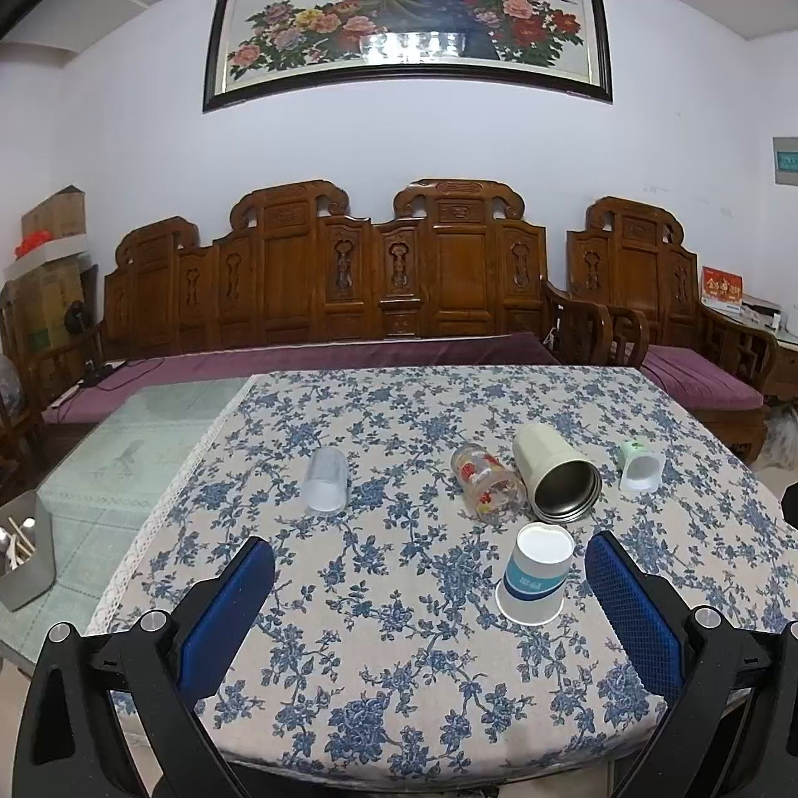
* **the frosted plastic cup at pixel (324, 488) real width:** 53 mm
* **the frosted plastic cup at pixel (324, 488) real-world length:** 92 mm
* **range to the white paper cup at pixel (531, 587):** 312 mm
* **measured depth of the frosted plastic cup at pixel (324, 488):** 458 mm
